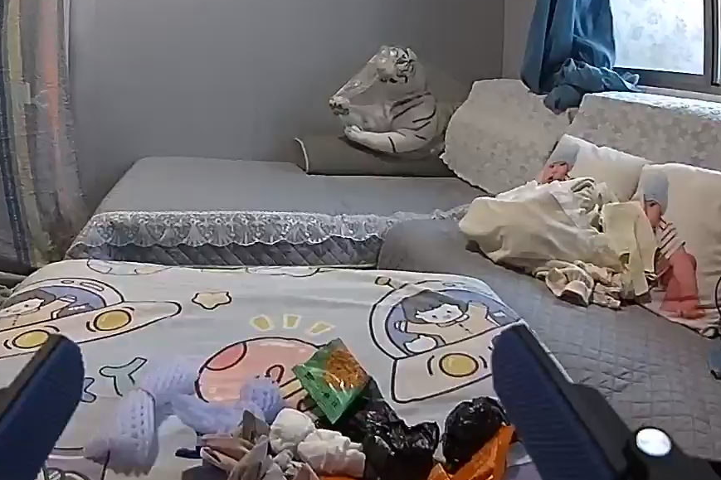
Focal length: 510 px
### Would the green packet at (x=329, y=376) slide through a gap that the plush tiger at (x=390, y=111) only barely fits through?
yes

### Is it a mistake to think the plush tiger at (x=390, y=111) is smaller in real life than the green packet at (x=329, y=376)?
yes

